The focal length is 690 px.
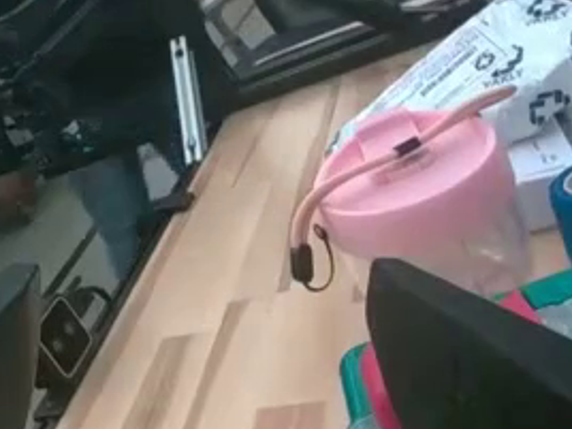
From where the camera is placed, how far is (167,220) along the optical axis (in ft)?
2.04

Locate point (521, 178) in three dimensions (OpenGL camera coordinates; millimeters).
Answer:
(121, 20, -399)

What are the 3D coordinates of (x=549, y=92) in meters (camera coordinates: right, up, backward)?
(0.142, 0.068, -0.416)

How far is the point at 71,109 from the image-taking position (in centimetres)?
89.5

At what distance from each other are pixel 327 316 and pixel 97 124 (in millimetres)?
581

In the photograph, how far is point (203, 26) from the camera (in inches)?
30.38

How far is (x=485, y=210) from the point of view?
33.1cm

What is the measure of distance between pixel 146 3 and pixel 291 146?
29.3 cm

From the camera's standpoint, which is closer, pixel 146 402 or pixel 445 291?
pixel 445 291

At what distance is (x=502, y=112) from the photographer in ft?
1.37

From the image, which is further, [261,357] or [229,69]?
[229,69]

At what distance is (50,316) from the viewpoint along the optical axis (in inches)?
17.96

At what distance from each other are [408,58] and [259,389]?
444 mm

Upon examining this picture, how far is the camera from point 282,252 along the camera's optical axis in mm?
487

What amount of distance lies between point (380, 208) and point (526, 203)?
12.2cm

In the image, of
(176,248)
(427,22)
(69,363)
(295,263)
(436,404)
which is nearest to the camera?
(436,404)

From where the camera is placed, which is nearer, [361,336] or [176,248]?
[361,336]

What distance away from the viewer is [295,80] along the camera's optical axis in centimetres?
79.3

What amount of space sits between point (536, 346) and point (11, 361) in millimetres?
61

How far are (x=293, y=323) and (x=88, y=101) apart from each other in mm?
586

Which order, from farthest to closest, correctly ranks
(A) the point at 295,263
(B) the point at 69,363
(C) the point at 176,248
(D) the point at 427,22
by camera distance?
(D) the point at 427,22
(C) the point at 176,248
(B) the point at 69,363
(A) the point at 295,263

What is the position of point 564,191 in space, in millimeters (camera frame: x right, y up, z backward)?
(120, 11, -338)

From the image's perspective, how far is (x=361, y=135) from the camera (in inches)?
14.49
